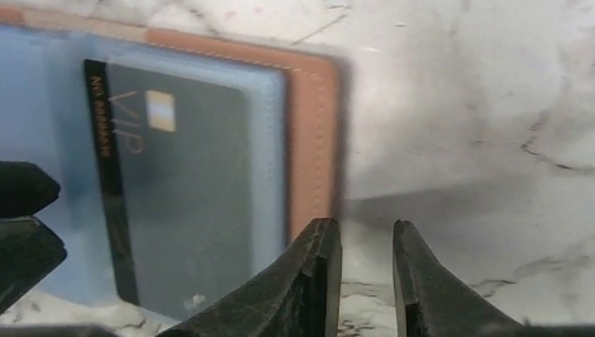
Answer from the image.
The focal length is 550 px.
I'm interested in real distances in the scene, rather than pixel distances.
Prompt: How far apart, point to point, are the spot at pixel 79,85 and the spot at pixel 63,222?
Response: 47 millimeters.

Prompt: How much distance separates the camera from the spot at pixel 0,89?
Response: 188 millimeters.

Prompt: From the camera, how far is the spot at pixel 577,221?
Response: 130 millimeters.

